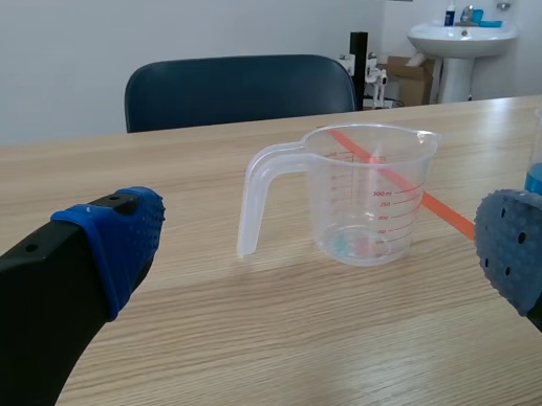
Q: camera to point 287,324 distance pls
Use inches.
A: 9.9 in.
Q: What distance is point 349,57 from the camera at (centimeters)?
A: 194.6 cm.
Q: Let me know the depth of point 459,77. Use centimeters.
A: 238.7 cm.
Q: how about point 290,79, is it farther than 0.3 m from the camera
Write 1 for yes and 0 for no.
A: 1
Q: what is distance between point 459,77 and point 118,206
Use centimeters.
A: 265.7 cm.
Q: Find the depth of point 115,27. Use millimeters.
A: 1490 mm.
